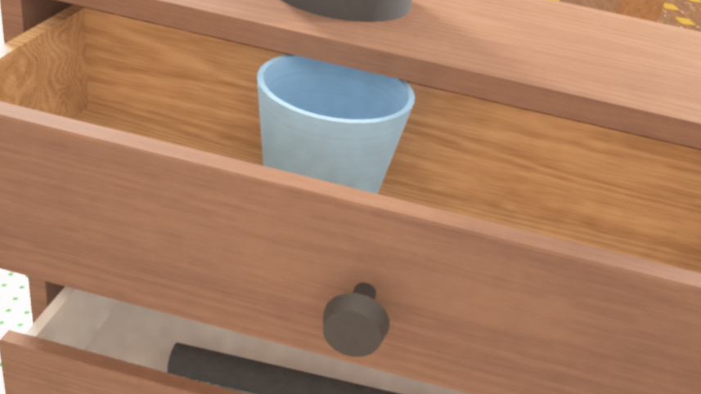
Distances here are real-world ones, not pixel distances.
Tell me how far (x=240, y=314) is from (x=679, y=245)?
284 mm

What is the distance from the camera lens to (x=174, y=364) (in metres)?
0.576

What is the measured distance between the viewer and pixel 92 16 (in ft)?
1.546

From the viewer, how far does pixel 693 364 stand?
1.010 ft

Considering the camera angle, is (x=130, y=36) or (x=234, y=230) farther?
(x=130, y=36)

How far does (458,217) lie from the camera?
305 mm

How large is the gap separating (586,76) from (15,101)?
0.317m

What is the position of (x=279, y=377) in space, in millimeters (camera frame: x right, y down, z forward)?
(-54, 138, 574)

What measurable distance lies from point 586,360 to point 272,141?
18.4 cm

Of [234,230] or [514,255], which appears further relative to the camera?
[234,230]

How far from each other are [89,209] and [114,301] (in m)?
0.330

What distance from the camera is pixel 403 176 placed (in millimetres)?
483

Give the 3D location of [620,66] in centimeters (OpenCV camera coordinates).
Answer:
(15.7, -7.6, 43.8)

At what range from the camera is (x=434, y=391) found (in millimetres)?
619

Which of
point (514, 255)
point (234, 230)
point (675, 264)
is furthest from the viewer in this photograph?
point (675, 264)

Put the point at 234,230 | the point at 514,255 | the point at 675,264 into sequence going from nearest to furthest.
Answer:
the point at 514,255 < the point at 234,230 < the point at 675,264

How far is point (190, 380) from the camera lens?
480mm

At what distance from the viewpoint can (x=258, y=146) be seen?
1.623 ft

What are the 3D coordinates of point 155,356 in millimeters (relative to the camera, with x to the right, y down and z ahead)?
(-156, 128, 604)

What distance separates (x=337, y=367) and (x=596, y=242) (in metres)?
0.256

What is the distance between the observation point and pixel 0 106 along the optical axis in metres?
0.322

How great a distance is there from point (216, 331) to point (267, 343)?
45mm
